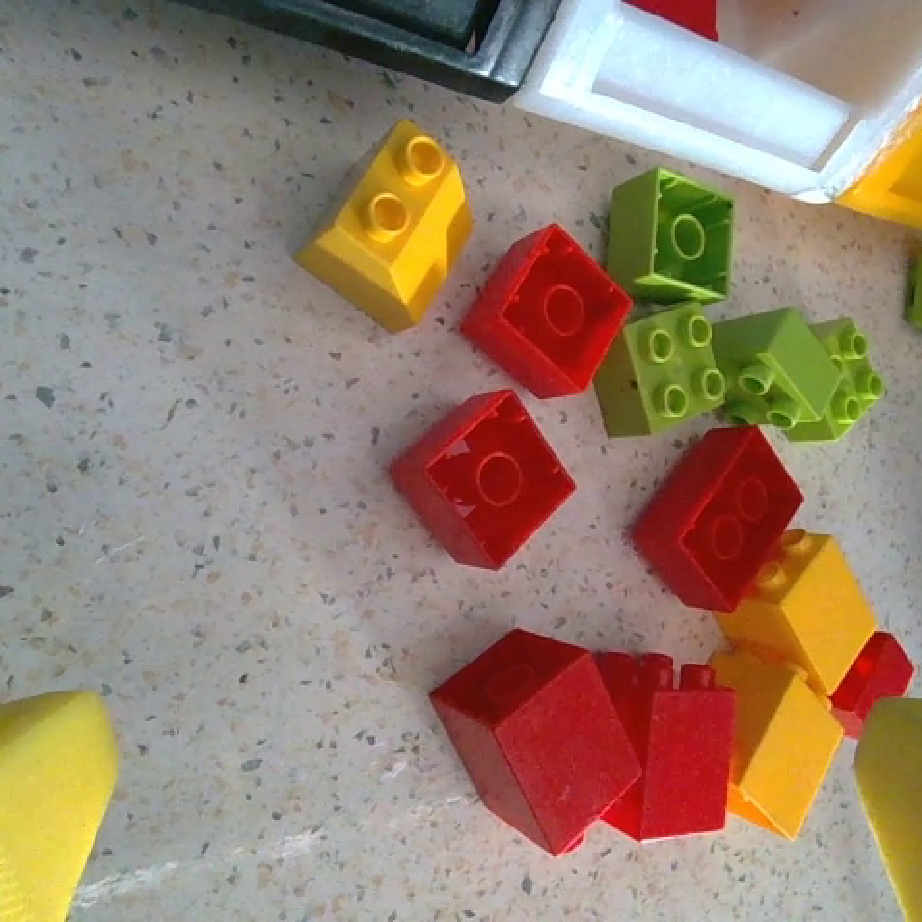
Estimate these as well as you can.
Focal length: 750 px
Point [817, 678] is 3.0 centimeters above the counter.
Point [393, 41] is 3.1 centimeters above the counter.
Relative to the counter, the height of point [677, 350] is 1.9 centimeters.
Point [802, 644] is 3.1 centimeters above the counter.
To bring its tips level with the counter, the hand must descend 9.5 centimeters.
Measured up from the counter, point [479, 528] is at 2.2 centimeters.
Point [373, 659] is 0.0 centimeters above the counter.
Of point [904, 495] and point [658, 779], point [658, 779] is higher.
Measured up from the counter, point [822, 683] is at 3.1 centimeters.
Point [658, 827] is 3.1 centimeters above the counter.
